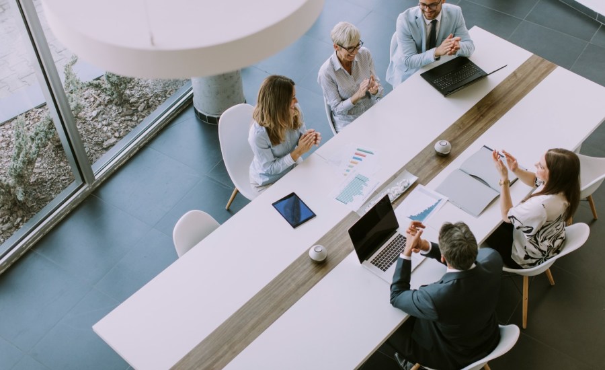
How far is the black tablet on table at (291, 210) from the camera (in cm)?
353.3
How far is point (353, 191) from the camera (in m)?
3.648
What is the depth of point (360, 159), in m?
3.820
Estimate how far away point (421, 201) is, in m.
3.613
